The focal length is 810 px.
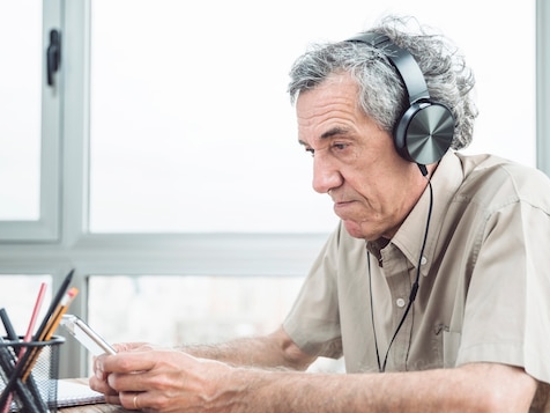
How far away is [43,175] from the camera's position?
256 cm

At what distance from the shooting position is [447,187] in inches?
59.5

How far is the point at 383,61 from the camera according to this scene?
1474 mm

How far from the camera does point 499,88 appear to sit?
2466mm

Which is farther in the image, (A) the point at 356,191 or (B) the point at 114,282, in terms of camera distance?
(B) the point at 114,282

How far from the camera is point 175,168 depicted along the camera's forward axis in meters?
2.56

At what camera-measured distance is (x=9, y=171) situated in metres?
2.61

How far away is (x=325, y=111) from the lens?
4.90 feet

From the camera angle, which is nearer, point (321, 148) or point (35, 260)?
point (321, 148)

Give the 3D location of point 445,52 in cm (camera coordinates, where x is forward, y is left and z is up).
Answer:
(154, -32, 29)

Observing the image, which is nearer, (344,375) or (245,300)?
(344,375)

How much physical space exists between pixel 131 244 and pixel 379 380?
152 cm

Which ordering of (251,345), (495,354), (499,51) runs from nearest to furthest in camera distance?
(495,354)
(251,345)
(499,51)

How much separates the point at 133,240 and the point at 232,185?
35cm

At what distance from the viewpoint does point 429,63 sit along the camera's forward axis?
1.52 meters

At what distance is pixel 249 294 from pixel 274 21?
2.79ft

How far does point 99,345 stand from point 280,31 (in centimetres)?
150

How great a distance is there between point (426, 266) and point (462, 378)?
407 millimetres

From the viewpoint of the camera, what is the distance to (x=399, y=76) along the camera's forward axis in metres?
1.47

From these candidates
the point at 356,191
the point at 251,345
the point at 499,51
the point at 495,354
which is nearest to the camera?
the point at 495,354

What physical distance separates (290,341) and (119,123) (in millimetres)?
1057

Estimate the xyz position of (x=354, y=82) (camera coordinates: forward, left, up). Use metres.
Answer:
(1.47, -0.14, 0.22)

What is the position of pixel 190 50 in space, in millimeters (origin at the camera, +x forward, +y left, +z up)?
(2554, 266, 489)
